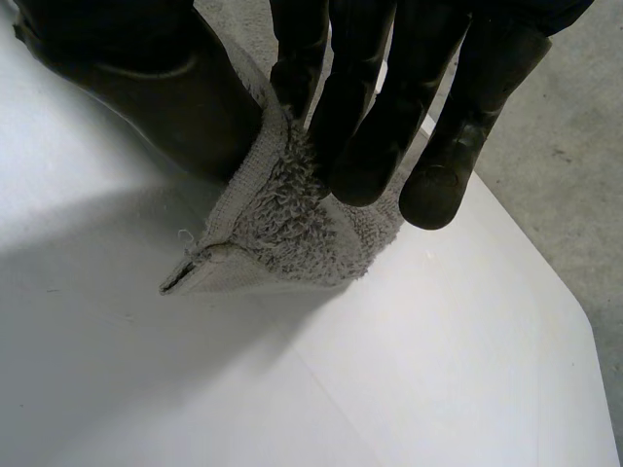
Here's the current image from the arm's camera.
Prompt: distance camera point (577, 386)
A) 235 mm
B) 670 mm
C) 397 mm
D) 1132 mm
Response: C

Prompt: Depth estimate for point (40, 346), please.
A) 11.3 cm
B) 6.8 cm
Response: A

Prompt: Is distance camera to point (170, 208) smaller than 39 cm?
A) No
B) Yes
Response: B

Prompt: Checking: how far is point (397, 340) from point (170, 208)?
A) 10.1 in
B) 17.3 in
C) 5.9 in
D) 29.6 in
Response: C

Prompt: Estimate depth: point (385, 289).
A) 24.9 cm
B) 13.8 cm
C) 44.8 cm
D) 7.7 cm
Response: A

